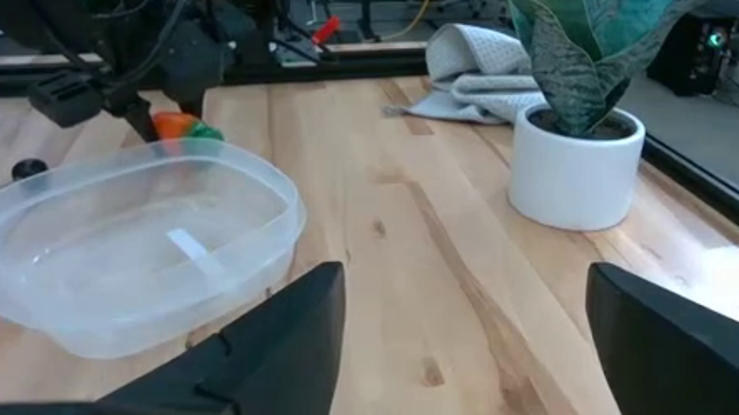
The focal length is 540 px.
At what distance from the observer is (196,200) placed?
1.440 feet

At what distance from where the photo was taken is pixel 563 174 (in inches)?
15.15

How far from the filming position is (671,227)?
0.402 meters

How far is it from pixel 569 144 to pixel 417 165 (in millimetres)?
163

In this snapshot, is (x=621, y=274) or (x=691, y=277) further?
(x=691, y=277)

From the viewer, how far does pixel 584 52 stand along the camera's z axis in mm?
340

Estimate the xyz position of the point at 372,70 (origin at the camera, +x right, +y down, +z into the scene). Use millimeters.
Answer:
(6, -187, 741)

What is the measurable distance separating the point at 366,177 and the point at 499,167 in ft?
0.409

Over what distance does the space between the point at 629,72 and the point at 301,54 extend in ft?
1.547

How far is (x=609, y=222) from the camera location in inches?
15.84

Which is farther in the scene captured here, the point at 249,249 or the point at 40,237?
the point at 40,237

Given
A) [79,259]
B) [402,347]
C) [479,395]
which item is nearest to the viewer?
[479,395]

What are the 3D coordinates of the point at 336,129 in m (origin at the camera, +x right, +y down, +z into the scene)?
(-0.034, -0.083, 0.581)

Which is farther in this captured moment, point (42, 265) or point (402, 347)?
point (42, 265)

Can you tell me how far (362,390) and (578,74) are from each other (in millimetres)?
245

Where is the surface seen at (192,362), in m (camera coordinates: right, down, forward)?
(-0.021, 0.019, 0.070)

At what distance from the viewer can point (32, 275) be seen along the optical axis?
1.159 feet

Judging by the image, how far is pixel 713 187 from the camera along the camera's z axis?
43.3 centimetres

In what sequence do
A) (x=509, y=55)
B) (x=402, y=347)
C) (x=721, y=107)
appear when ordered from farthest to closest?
(x=721, y=107), (x=509, y=55), (x=402, y=347)

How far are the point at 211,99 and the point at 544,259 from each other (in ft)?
1.501

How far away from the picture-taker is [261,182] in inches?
15.23

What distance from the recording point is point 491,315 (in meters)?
0.327

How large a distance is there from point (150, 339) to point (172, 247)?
10.1 centimetres
